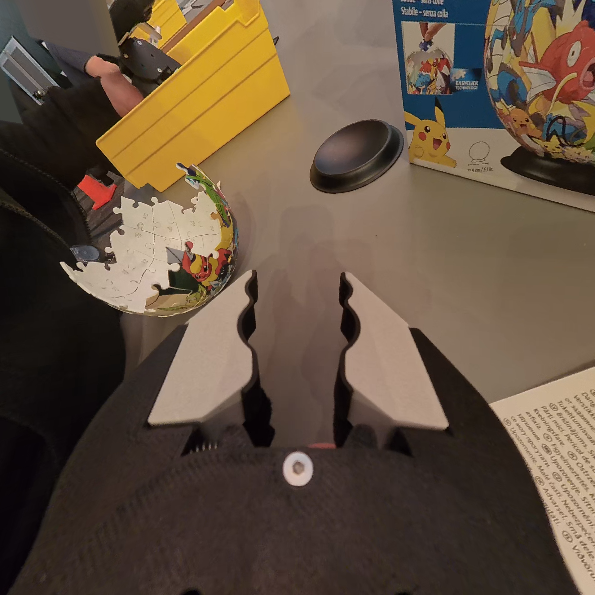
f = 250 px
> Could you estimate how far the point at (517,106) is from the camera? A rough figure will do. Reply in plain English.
The estimated depth of the point at (517,106) from the camera is 13 centimetres.
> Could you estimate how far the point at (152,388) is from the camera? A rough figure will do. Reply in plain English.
The estimated depth of the point at (152,388) from the camera is 7 centimetres.
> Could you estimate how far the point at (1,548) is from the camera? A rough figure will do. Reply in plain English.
The estimated depth of the point at (1,548) from the camera is 16 centimetres.
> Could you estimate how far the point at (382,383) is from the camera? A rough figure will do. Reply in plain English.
The estimated depth of the point at (382,383) from the camera is 7 centimetres.
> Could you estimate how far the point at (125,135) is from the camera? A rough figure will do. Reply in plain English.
The estimated depth of the point at (125,135) from the camera is 36 centimetres.
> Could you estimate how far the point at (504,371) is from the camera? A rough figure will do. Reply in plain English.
The estimated depth of the point at (504,371) from the camera is 12 centimetres.
